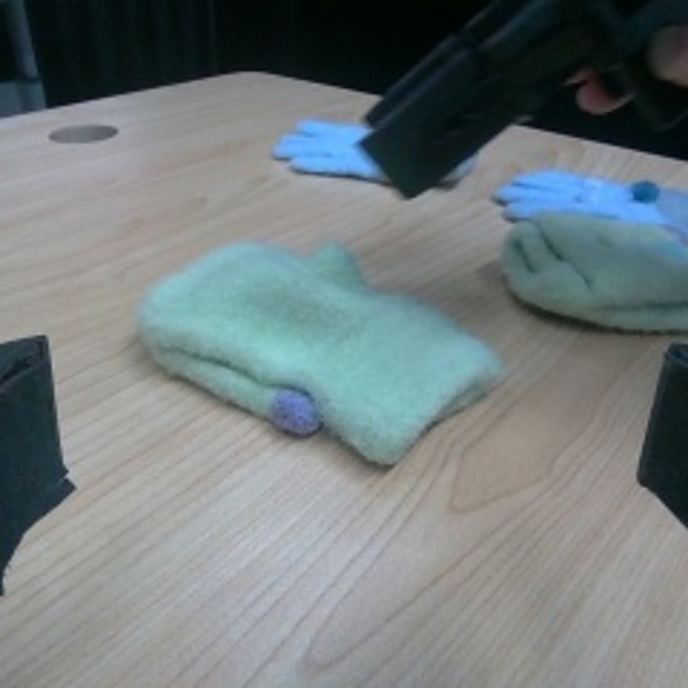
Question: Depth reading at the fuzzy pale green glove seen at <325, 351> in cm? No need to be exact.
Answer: 20

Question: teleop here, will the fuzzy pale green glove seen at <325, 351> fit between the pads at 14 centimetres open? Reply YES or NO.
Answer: YES

